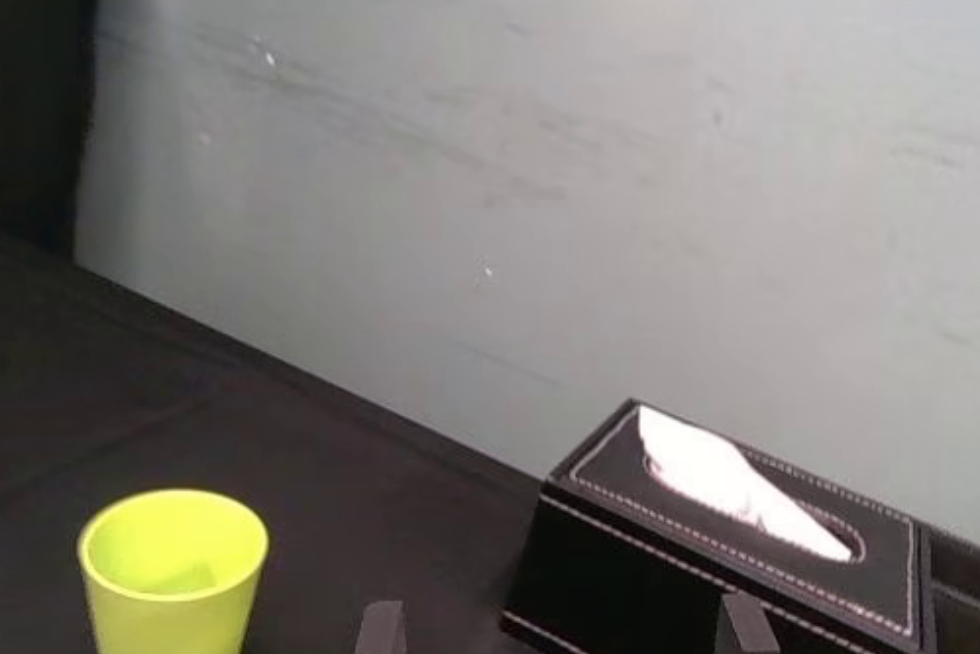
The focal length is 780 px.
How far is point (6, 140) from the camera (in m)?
0.860
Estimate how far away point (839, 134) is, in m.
0.630
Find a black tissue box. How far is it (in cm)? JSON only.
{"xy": [951, 629], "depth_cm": 36.0}
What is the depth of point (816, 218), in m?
0.655
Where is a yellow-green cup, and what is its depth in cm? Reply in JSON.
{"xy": [171, 560], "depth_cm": 31.6}
